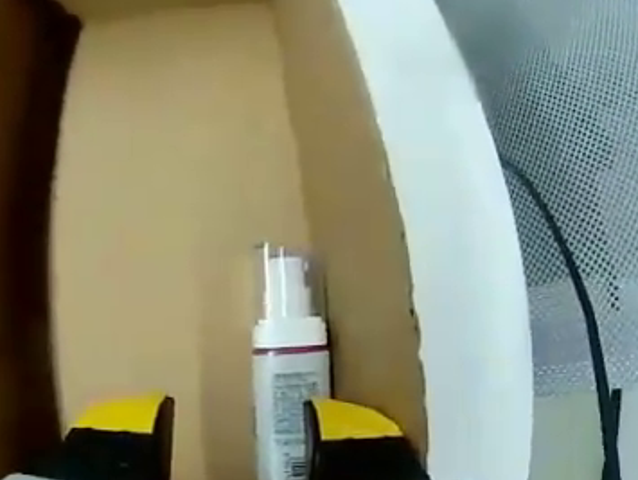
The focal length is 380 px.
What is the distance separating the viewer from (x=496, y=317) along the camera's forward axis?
186 mm

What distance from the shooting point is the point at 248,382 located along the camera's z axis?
6.10 inches

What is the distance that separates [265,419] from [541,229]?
0.19 meters

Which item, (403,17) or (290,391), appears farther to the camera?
(403,17)

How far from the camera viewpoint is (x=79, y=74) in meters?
0.17

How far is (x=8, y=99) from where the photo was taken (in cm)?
13.1

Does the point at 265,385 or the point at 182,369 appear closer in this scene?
the point at 265,385

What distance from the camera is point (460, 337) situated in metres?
0.18

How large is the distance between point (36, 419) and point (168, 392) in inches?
2.75

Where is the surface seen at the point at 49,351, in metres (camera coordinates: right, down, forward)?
(-0.121, 0.054, 0.137)

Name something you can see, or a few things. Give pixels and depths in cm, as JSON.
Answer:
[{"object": "open shoe box", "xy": [169, 205], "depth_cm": 16.4}, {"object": "small white spray bottle", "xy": [288, 407], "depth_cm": 12.5}]

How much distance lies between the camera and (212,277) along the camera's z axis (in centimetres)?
16.1

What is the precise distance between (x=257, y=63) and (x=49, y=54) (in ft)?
0.42

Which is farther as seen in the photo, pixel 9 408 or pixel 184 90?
pixel 184 90

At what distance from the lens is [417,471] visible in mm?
73

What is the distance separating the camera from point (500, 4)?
0.741 ft

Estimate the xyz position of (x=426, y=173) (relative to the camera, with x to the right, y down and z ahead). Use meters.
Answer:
(0.059, -0.034, 0.196)

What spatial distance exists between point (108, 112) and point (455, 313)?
207 mm
